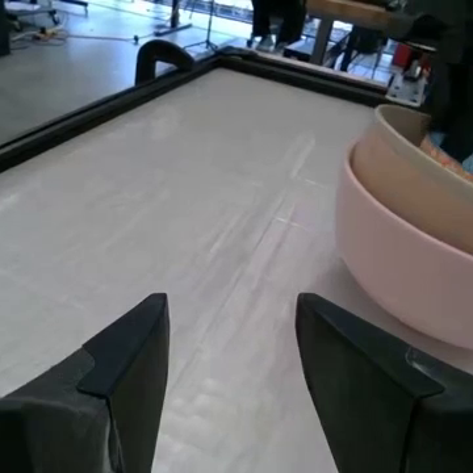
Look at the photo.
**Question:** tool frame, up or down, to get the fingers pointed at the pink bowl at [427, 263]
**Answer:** down

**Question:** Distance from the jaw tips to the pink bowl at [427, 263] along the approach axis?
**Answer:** 3.9 inches

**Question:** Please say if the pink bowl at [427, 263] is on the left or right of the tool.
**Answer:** right

